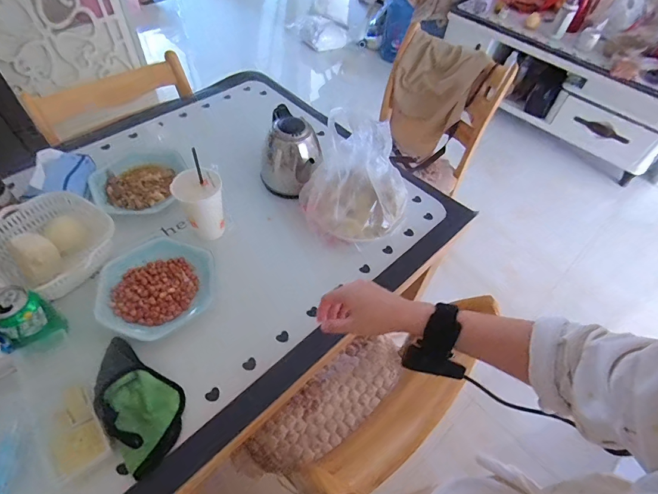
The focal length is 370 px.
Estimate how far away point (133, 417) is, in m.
0.528
